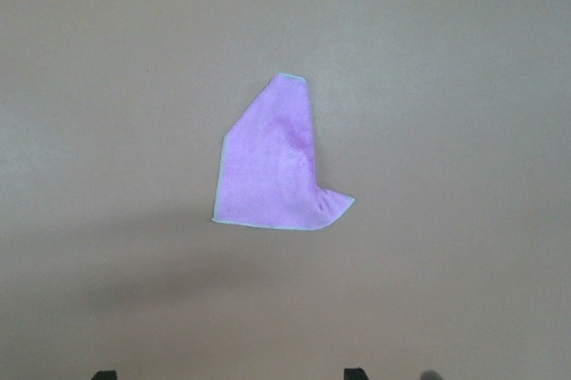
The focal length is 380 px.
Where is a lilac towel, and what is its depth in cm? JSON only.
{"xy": [269, 189], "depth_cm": 60.4}
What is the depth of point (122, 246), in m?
0.63
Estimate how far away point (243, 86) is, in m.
0.57
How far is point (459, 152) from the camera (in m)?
0.59
